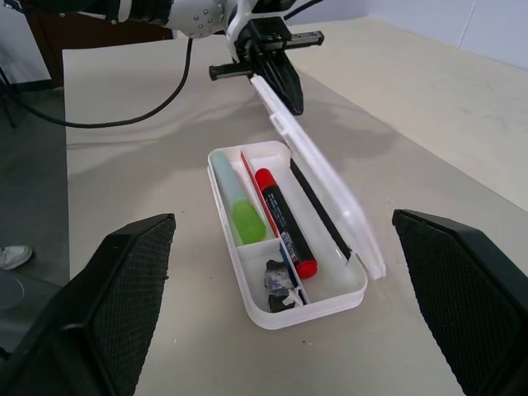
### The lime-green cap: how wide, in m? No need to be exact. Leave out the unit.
0.02

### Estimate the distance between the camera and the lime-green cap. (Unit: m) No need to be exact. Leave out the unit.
0.29

